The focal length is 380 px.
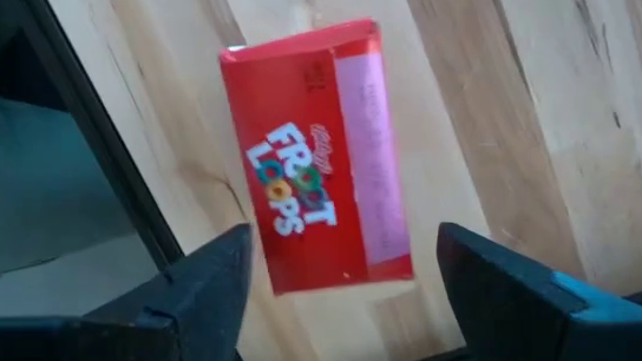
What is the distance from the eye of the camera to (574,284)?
2.74 inches

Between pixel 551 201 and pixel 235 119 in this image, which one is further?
pixel 551 201

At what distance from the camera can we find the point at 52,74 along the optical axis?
0.752ft

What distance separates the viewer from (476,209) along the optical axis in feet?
0.753

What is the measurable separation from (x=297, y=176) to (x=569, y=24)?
0.184 meters

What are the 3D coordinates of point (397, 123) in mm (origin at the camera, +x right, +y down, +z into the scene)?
(43, -33, 220)

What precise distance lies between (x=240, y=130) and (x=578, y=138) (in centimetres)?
19.9

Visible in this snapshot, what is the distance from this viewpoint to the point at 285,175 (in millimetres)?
104

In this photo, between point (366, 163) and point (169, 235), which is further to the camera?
point (169, 235)

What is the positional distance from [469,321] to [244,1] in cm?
19.3

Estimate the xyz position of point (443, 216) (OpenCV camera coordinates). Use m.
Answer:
(0.073, 0.022, 0.232)

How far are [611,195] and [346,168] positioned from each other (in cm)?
19.9

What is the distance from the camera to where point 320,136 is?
0.329ft

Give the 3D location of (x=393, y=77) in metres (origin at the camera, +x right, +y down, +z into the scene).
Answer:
(0.040, -0.058, 0.213)

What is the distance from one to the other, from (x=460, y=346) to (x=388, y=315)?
0.052 metres

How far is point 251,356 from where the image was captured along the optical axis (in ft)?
0.893

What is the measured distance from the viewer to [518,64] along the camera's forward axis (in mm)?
206

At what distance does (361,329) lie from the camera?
258 millimetres

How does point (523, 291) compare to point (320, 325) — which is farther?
point (320, 325)

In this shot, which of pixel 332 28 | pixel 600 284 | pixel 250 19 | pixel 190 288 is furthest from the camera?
pixel 600 284

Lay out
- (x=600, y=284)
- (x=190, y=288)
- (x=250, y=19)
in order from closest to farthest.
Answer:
(x=190, y=288) → (x=250, y=19) → (x=600, y=284)

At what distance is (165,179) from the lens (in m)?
0.241

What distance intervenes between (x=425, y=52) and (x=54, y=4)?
0.710ft
